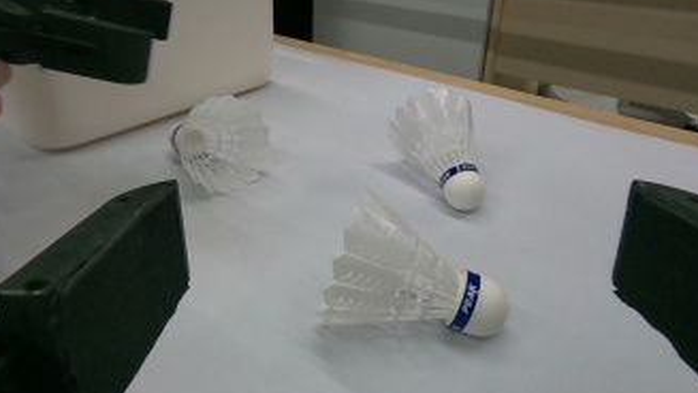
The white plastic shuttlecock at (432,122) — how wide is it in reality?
4 cm
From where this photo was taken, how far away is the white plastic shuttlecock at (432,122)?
30 cm
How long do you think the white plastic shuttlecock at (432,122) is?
7 cm
